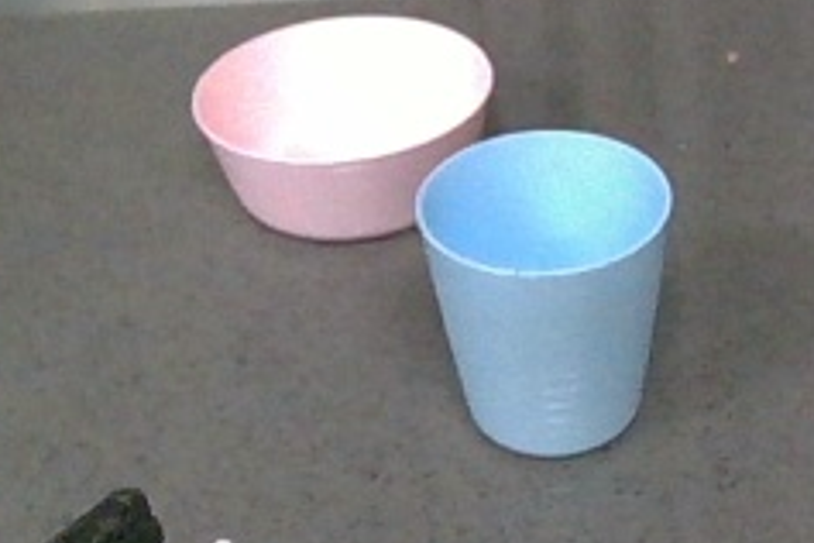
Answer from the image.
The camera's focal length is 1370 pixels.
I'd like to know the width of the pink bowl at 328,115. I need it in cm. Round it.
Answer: 11 cm
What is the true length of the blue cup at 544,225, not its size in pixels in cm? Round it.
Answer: 10 cm
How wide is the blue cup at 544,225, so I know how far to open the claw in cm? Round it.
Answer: 6 cm
